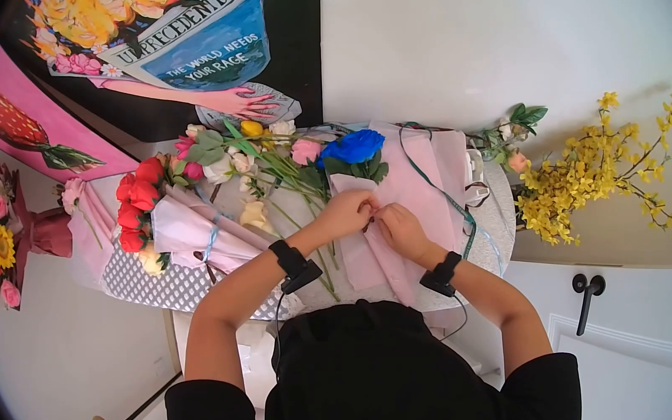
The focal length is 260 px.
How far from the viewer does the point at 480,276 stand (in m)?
0.366

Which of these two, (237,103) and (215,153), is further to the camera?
(215,153)

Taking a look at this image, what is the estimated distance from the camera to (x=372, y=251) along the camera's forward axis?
480mm

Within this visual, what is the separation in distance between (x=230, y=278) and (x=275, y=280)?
6.6 centimetres

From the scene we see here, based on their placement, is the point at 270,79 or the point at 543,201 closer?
the point at 270,79

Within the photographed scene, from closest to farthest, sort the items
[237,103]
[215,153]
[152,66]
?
[152,66]
[237,103]
[215,153]

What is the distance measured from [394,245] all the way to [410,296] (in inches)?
5.28

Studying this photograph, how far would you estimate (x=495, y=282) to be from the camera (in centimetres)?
34.7

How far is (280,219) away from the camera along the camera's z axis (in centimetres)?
51.0

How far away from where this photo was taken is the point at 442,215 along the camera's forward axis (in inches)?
19.45

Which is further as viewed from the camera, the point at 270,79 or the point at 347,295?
the point at 347,295

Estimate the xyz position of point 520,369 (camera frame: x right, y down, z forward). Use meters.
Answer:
(0.222, 0.196, 0.209)

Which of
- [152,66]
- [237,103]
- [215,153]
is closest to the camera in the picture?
[152,66]

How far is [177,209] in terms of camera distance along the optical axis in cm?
39.1

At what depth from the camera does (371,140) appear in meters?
0.430

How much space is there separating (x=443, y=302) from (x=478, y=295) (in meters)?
0.143

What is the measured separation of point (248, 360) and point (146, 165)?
2.257 ft

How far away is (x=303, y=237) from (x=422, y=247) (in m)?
0.203

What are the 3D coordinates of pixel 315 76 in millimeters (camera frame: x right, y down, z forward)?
(-33, -194, 340)

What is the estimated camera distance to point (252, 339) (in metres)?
0.763

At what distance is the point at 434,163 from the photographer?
500 mm

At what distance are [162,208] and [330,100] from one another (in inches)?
13.96

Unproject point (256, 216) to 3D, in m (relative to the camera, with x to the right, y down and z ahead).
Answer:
(-0.144, 0.011, 0.454)
